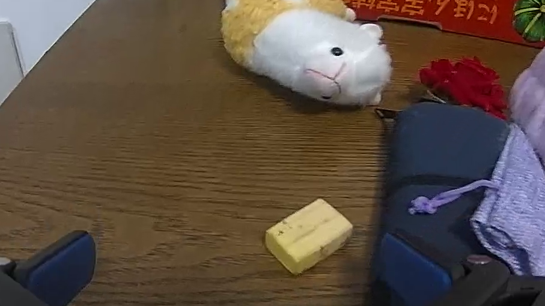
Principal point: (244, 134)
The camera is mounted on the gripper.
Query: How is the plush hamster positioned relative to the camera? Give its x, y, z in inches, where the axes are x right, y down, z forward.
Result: (1.2, -2.1, 10.1)
